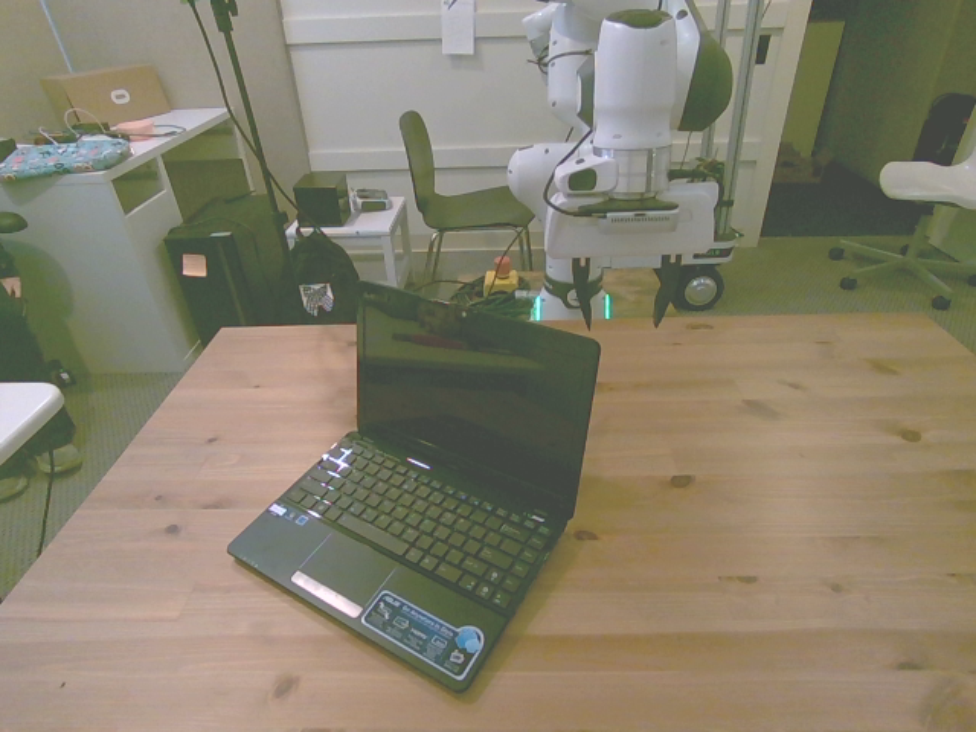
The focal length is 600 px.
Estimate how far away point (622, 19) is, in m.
0.59
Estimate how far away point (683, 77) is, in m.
0.67
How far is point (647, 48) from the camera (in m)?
0.59
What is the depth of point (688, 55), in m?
0.67
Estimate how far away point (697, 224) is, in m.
0.69
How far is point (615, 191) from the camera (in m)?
0.65
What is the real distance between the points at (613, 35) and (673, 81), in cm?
7.6
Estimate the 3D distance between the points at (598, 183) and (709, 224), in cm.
14.2
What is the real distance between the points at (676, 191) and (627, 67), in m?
0.15
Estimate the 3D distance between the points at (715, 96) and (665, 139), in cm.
10.5
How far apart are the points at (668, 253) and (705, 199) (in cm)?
7.2
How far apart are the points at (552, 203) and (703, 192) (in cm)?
16.9
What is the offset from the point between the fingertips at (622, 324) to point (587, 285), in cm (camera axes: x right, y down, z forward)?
-5.1, -4.5, -3.3
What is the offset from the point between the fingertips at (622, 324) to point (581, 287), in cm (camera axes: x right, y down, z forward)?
-5.8, -4.3, -3.2
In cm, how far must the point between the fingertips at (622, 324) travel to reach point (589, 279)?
8.0
